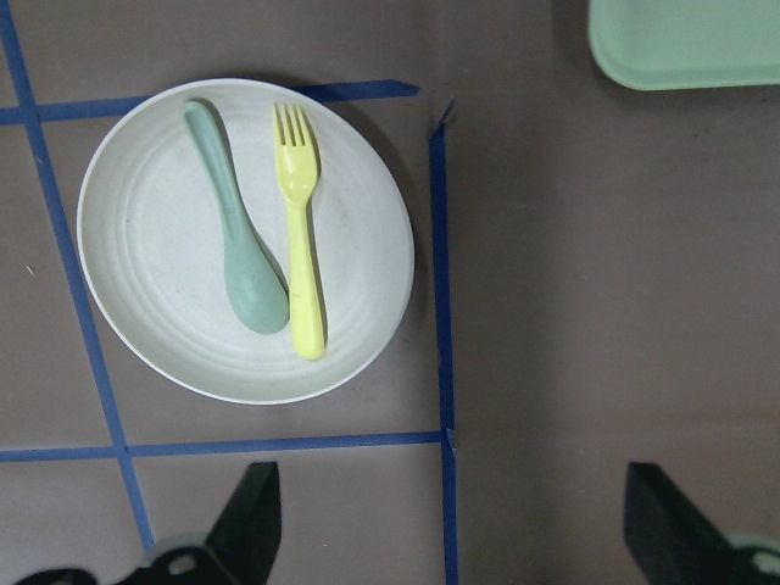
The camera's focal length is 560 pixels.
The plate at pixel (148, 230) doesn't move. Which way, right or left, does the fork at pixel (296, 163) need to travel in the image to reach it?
Left.
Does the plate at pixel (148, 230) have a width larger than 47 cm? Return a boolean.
False
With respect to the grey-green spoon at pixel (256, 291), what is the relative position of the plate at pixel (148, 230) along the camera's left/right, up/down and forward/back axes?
Left by 6.2 cm, up by 3.6 cm and back by 1.2 cm.
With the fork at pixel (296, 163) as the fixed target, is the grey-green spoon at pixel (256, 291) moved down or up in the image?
Up.
